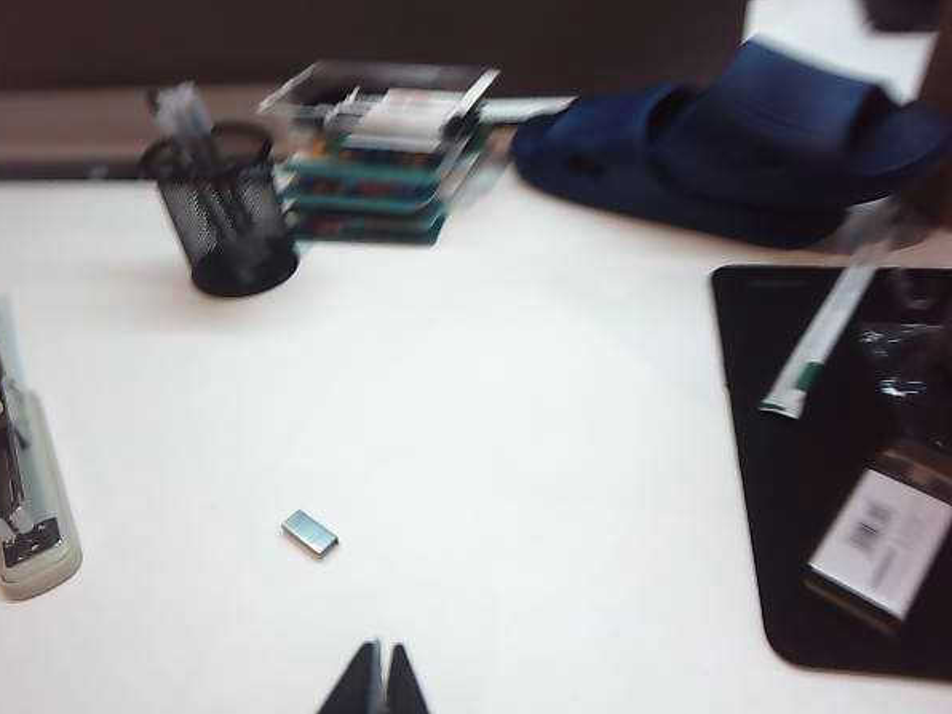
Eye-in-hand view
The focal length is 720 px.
Q1. which way to nudge the arm for the stapler at [37, 553], left or right
A1. left

Q2. How far past the fingertips, in the pointing direction, is the stapler at [37, 553]? Answer in inches.
A2. approximately 7.9 inches

